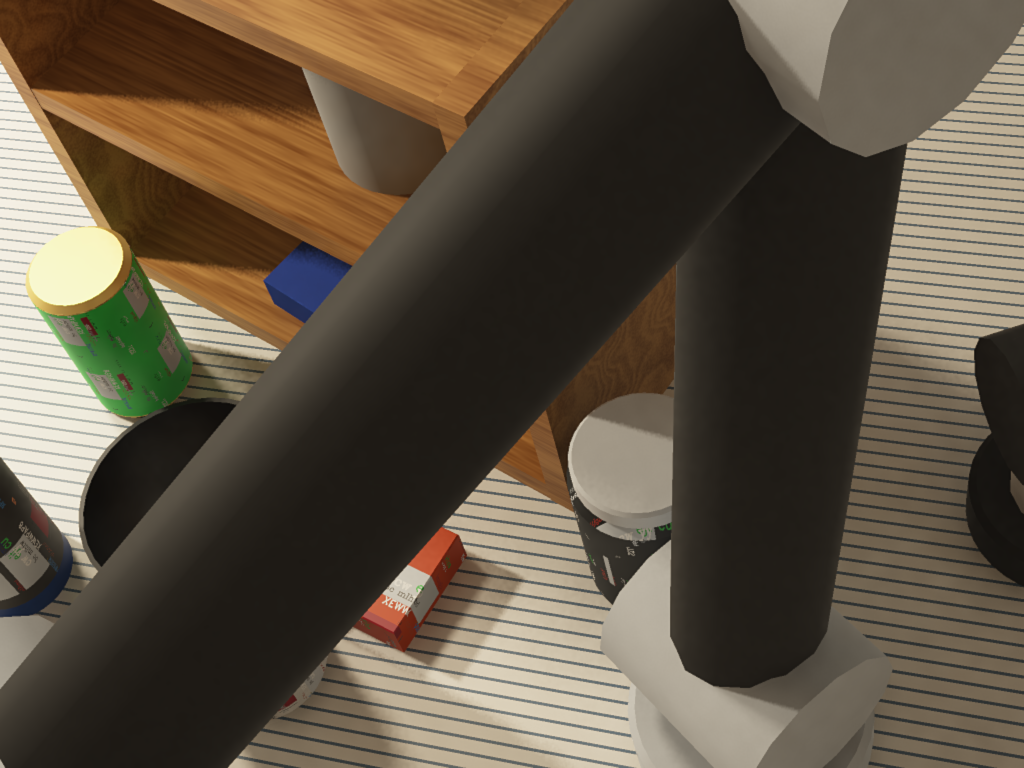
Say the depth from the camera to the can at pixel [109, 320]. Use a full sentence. The picture puts the can at pixel [109, 320] at a depth of 1003 mm.
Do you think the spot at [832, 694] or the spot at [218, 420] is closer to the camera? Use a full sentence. Of the spot at [218, 420] and the spot at [832, 694], the one nearer the lens is the spot at [832, 694].
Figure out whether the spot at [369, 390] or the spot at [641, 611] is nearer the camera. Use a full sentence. Of the two, the spot at [641, 611] and the spot at [369, 390], the one nearest the camera is the spot at [369, 390].
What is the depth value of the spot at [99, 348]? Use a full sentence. From the viewpoint of this photo, the spot at [99, 348] is 1019 mm away.
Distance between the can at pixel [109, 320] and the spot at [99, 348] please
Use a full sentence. The estimated distance from the spot at [99, 348] to the can at pixel [109, 320] is 25 mm.
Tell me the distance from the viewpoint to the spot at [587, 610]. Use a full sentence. From where the picture was taken, the spot at [587, 610] is about 961 mm away.
